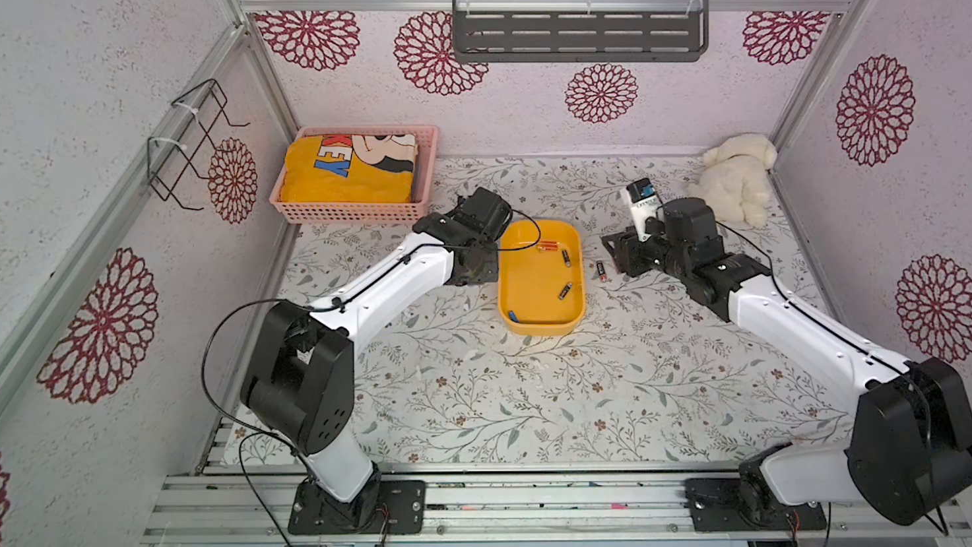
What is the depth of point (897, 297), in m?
0.882
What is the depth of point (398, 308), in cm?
54.6
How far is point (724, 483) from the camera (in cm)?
77.4
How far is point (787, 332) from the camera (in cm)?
53.1
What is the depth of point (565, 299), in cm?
99.0
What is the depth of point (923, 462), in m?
0.422
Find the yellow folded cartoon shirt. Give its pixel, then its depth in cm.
(380, 167), 112.6 cm
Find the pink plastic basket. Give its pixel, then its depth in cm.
(328, 173), 108.9 cm
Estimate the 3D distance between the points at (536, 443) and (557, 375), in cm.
12.1
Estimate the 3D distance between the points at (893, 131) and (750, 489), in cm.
67.4
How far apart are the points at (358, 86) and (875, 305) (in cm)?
115.3
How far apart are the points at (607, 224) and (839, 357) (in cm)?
65.6
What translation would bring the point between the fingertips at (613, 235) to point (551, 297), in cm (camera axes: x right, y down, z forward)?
-10.0, 13.4, 12.6
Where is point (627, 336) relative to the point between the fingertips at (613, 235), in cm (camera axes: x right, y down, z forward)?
4.2, 19.9, 7.8
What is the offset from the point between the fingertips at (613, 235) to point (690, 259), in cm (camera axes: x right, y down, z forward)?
6.1, 1.9, -21.5
